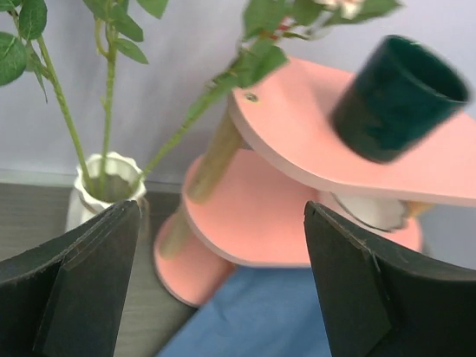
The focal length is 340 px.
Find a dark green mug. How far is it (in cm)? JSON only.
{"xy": [406, 91], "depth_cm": 26.4}
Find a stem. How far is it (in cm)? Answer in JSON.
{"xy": [40, 42], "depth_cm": 25.5}
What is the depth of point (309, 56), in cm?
50.0
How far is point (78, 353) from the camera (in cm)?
8.9
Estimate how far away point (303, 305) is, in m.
0.555
